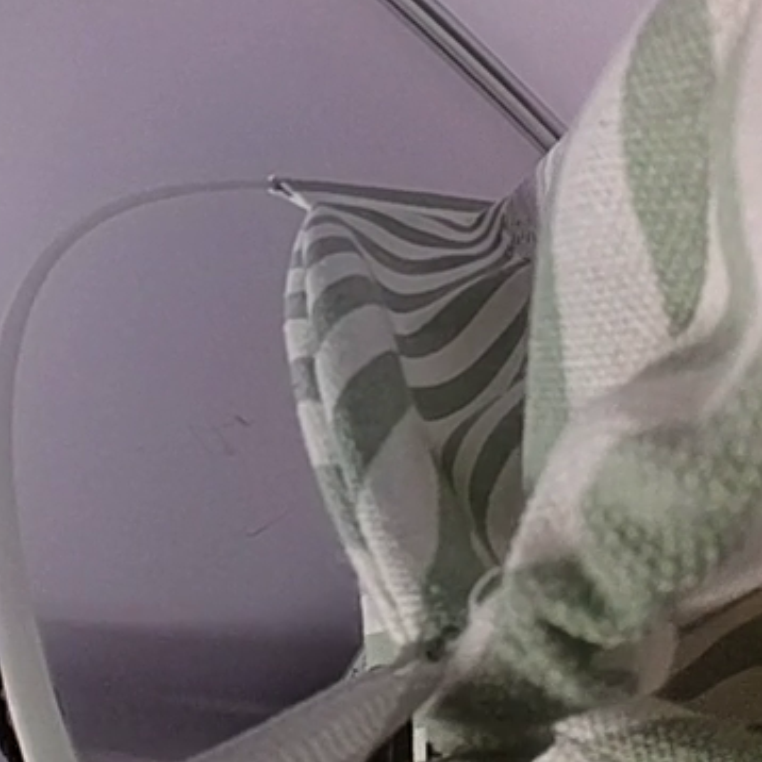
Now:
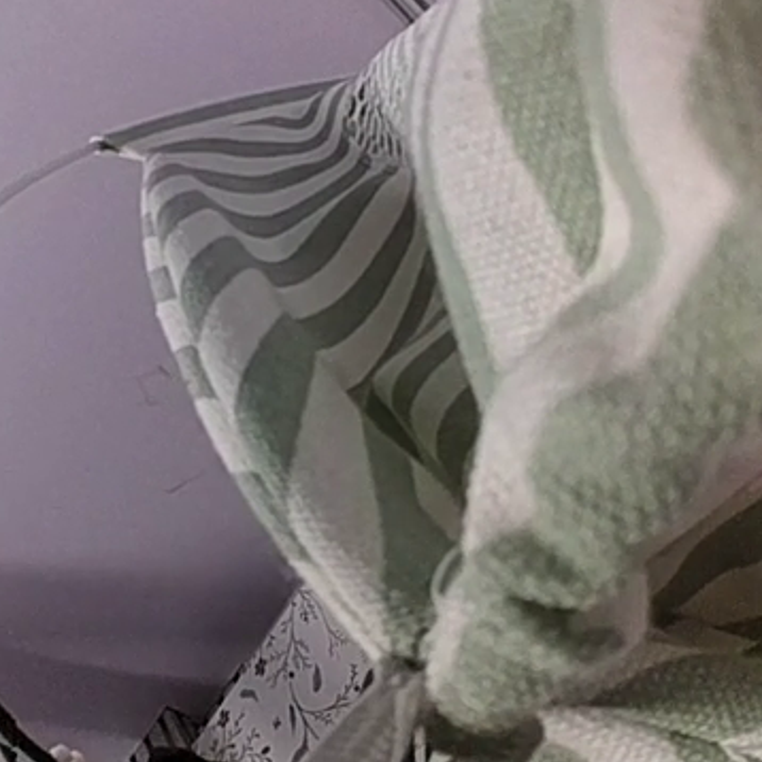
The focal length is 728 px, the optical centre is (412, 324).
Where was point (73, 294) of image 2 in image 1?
[151, 352]
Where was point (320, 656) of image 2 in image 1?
hidden
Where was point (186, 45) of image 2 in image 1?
[243, 105]
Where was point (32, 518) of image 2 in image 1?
[121, 565]
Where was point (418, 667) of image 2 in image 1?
on the gripper
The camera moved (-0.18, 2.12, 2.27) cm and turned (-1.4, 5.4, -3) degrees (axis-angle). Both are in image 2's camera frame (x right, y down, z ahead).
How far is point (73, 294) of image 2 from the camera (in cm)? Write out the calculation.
Match in image 1: (151, 352)
Lens distortion: too large to triangulate
Depth by eye ≈ 57.4 cm
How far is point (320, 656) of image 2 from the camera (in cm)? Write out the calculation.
Match in image 1: hidden, so can't triangulate
Depth by eye ≈ 55.4 cm
